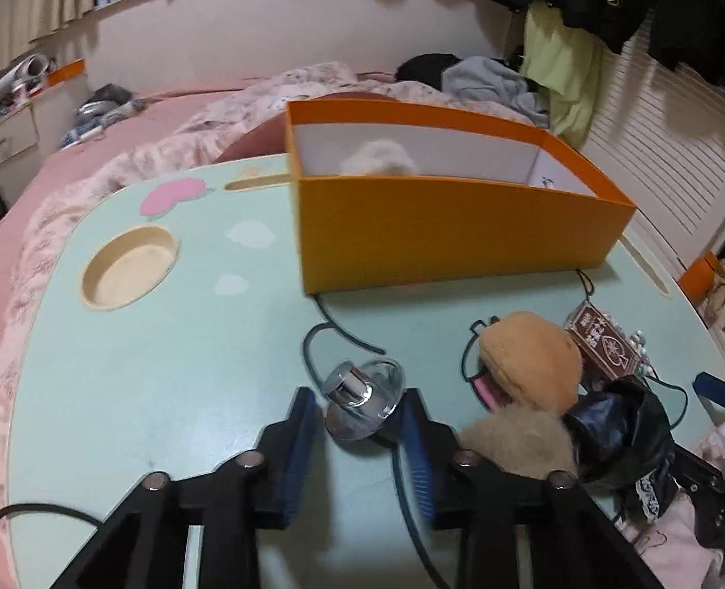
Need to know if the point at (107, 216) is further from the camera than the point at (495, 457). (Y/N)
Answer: Y
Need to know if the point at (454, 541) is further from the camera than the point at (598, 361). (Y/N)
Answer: N
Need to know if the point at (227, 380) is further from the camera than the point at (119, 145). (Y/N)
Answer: N
